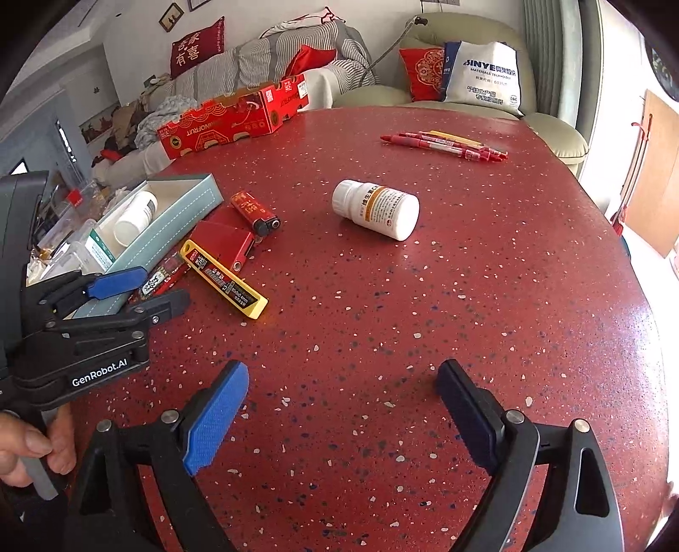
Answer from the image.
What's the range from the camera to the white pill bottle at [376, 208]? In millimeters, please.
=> 164 mm
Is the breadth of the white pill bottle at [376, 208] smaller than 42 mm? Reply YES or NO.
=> YES
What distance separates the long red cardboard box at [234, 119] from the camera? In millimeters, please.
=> 386 mm
